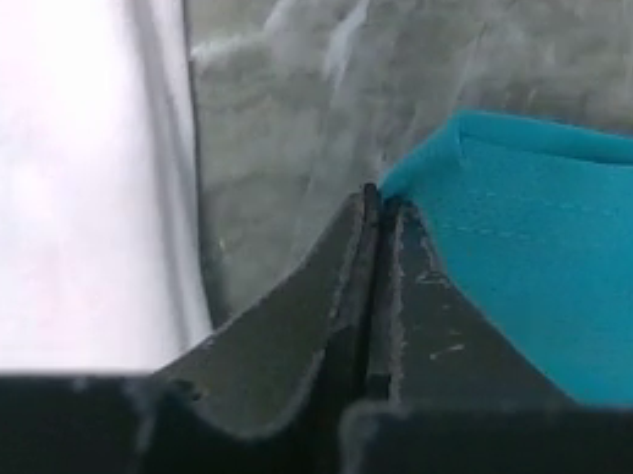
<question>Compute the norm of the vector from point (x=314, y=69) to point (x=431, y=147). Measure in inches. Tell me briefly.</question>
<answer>The straight-line distance between point (x=314, y=69) and point (x=431, y=147) is 1.3 inches.</answer>
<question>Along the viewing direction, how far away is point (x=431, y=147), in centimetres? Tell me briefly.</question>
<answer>Point (x=431, y=147) has a depth from the camera of 22.5 centimetres.</answer>
